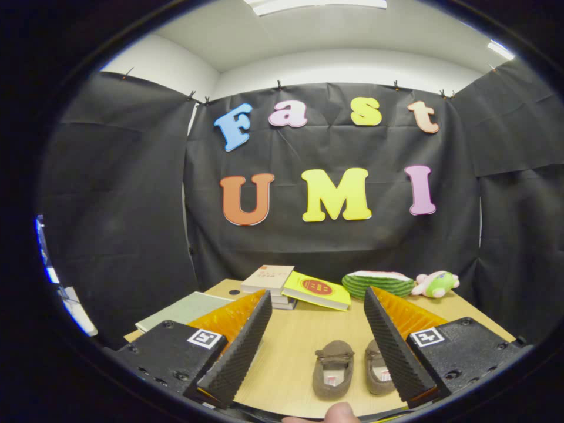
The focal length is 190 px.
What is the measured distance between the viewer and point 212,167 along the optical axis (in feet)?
3.83

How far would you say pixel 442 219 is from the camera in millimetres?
801

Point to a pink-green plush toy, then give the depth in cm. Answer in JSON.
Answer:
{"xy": [436, 284], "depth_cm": 51.0}

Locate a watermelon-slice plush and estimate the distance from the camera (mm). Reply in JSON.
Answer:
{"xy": [378, 282], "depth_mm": 606}

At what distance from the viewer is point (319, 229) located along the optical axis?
0.99 metres

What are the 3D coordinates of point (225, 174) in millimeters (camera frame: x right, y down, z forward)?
(-354, -263, 1144)

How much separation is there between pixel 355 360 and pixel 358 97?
144.2 centimetres

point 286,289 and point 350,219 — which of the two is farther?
point 350,219

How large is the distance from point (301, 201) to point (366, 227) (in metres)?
0.38

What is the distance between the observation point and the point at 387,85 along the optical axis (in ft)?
2.90

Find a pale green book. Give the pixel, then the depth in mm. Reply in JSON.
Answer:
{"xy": [184, 309], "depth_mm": 460}

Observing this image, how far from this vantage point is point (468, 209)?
728 millimetres

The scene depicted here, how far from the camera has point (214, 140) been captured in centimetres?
119.1

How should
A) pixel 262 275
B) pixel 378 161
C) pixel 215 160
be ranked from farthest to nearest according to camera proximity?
pixel 215 160 > pixel 378 161 > pixel 262 275

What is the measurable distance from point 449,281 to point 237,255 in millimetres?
1090

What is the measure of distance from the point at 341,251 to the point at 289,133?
0.82 meters

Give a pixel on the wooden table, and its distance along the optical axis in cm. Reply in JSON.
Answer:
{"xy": [294, 346], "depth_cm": 42.3}

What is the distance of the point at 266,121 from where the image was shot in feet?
3.57

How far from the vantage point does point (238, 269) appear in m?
1.09

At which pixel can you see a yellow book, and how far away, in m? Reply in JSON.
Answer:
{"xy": [316, 291], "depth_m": 0.662}

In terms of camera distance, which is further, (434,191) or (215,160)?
(215,160)

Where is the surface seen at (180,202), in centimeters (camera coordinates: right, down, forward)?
(-67.4, -6.9, 113.9)
